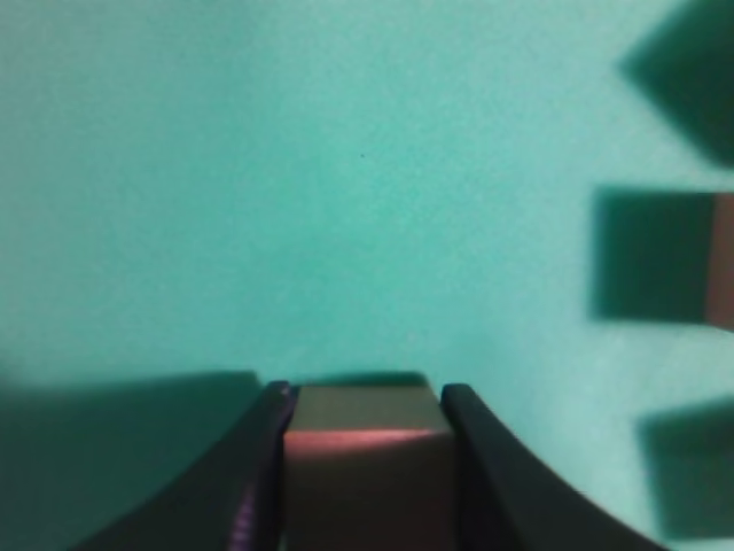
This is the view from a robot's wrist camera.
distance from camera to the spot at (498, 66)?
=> approximately 5.1 inches
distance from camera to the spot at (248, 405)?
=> approximately 5.2 inches
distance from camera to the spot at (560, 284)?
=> approximately 5.1 inches
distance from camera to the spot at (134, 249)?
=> approximately 5.2 inches
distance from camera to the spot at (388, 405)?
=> approximately 4.4 inches
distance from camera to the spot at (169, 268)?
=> approximately 5.2 inches
